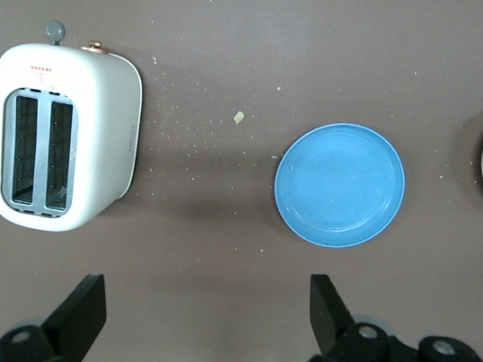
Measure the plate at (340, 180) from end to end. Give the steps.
Real span: about 19.8 cm
Edges: (275, 185), (404, 185)
Span in pixels = 404 - 275 = 129 px
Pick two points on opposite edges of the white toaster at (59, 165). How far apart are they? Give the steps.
Real span: about 21.6 cm
Edges: (54, 230), (71, 47)
Span in pixels = sqrt((71 - 54)^2 + (230 - 47)^2) = 184 px
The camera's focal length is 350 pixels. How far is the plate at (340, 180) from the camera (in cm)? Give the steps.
Distance = focal length * real span / span in pixels = 350 * 19.8 / 129 = 53.7 cm
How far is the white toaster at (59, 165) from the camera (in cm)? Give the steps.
Distance = focal length * real span / span in pixels = 350 * 21.6 / 184 = 41.1 cm
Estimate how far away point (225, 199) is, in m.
0.570
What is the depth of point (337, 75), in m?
0.525
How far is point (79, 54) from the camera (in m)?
0.393
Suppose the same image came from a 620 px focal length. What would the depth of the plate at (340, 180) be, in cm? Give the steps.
Distance = focal length * real span / span in pixels = 620 * 19.8 / 129 = 95.2 cm
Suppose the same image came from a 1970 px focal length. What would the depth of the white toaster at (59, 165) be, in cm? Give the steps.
Distance = focal length * real span / span in pixels = 1970 * 21.6 / 184 = 231.3 cm
